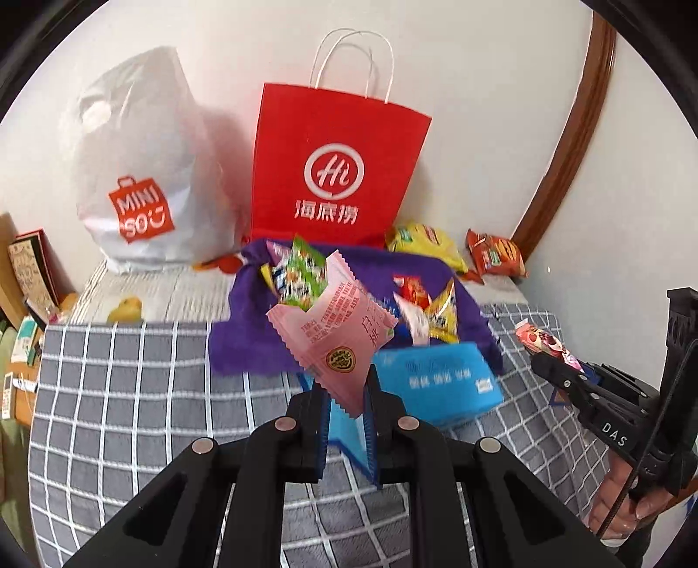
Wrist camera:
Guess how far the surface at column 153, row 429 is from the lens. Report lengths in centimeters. It's 19.1 centimeters away.
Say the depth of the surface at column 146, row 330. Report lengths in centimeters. I'd estimate 25.1 centimeters.
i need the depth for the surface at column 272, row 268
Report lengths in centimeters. Somewhere near 31.2 centimeters.
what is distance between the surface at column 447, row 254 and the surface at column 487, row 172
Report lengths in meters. approx 0.229 meters
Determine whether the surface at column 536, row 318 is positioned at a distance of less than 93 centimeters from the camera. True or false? true
